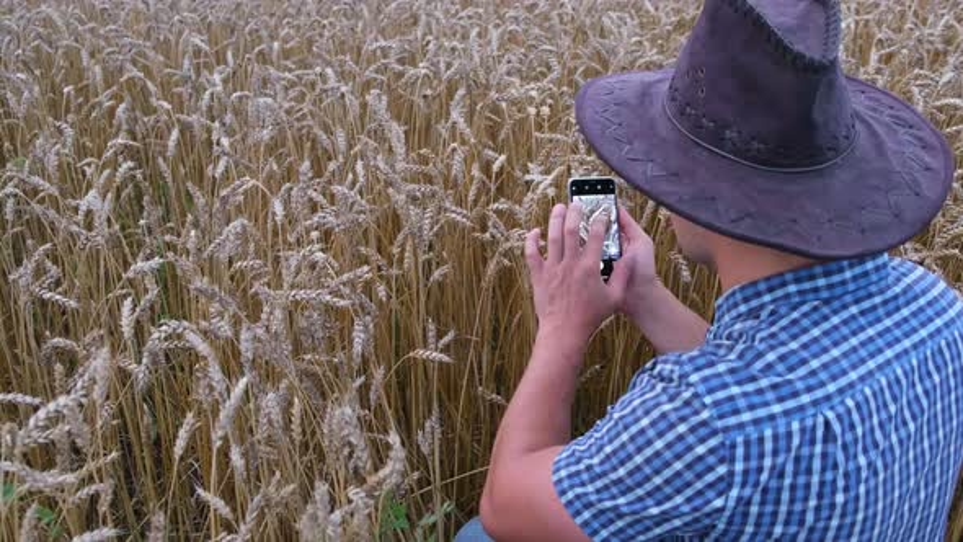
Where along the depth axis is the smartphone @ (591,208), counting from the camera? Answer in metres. 1.756
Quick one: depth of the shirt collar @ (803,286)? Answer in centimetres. 146.6
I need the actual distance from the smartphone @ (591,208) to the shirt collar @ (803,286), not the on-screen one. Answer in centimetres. 36.2
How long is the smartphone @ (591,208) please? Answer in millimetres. 129
